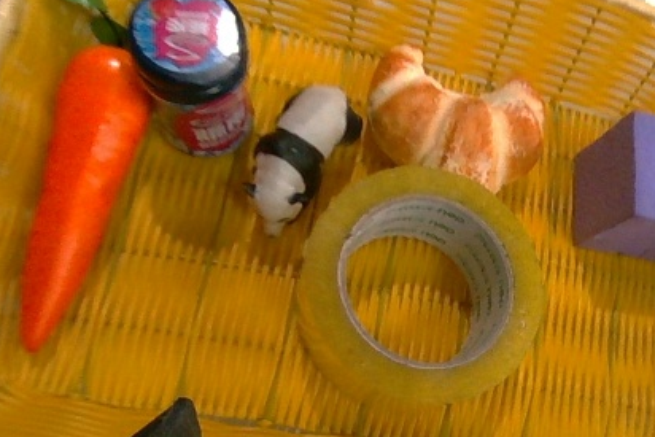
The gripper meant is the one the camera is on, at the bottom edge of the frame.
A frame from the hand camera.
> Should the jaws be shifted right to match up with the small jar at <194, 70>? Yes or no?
no
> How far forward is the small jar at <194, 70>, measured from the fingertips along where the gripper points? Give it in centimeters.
about 18.1 cm
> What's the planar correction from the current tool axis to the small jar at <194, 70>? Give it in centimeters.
8.5 cm to the left, then 2.1 cm up
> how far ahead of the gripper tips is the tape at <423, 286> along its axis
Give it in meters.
about 0.214 m
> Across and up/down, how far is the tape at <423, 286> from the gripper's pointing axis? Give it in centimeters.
0.9 cm to the right, then 9.5 cm down
